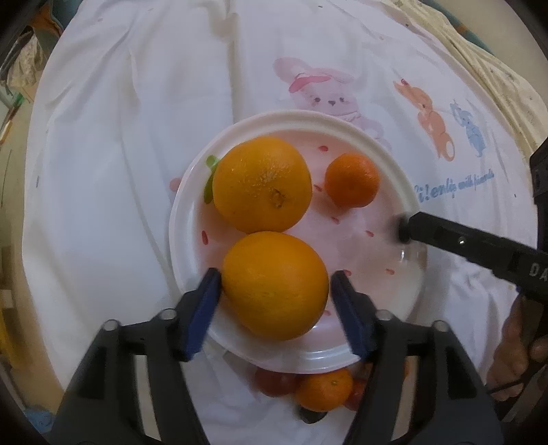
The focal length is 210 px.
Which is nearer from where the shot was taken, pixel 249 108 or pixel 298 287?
pixel 298 287

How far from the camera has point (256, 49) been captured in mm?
183

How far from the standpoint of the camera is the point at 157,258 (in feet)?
0.41

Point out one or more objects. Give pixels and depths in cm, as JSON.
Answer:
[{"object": "small tangerine", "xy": [351, 185], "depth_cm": 14.4}, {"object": "white plate", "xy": [294, 118], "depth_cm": 16.0}]

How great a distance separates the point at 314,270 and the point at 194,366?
0.11 metres

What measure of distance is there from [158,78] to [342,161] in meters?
0.19

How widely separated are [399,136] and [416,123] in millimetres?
41

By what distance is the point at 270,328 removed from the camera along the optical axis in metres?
0.09

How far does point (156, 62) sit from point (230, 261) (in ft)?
0.73

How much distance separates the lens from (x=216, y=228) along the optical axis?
0.462 feet

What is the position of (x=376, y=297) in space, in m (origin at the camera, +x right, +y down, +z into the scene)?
(0.082, 0.063, 0.149)

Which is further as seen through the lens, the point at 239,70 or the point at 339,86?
the point at 339,86

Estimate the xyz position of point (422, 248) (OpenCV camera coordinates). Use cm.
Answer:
(12.6, 2.4, 14.8)

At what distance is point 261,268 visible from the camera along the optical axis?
0.10m

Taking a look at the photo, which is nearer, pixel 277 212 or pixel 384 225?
pixel 277 212

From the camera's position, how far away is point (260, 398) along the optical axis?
4.56 inches

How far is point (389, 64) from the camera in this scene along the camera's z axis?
0.23 meters

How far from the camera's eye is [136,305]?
0.11 m
